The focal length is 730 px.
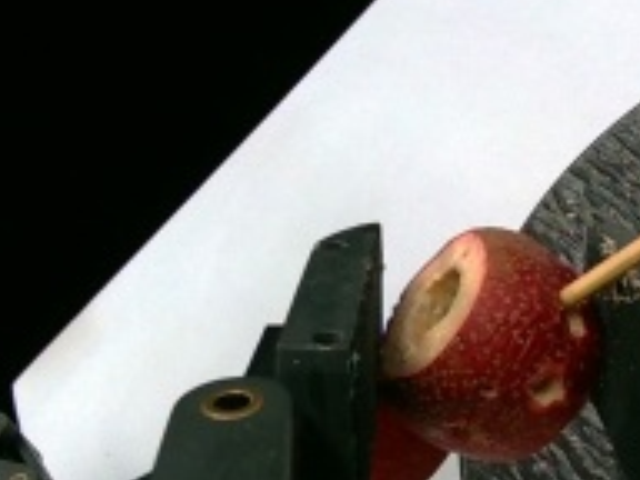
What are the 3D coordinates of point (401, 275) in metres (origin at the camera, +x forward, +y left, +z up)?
(0.297, -0.034, -0.014)

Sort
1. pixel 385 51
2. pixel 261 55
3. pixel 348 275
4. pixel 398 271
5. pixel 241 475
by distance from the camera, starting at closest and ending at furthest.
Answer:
pixel 241 475
pixel 348 275
pixel 398 271
pixel 385 51
pixel 261 55

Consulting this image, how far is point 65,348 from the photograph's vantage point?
0.504 m

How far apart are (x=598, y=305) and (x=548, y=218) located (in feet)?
0.443

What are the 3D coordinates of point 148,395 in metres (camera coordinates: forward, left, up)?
(0.385, 0.085, -0.079)

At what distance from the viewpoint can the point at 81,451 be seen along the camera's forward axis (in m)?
0.399

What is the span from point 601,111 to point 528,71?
6.2cm

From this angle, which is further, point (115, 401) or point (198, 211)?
point (198, 211)

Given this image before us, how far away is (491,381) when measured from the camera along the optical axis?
0.280ft

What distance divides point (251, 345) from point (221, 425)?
0.278 metres

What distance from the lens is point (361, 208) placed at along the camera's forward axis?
351 millimetres

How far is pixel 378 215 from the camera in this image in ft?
1.111

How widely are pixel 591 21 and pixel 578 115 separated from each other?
0.205ft

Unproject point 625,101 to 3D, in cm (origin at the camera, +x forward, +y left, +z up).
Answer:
(26.5, -11.7, 5.4)

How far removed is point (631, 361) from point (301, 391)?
3.9cm

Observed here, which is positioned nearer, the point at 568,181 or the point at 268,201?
the point at 568,181

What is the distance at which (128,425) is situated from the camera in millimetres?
382

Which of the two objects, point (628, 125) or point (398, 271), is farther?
point (398, 271)

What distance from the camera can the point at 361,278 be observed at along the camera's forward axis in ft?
0.300

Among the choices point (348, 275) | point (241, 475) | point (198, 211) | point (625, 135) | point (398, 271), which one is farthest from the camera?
point (198, 211)

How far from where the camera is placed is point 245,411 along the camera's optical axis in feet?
0.234

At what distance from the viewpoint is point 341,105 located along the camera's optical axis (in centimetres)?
44.1
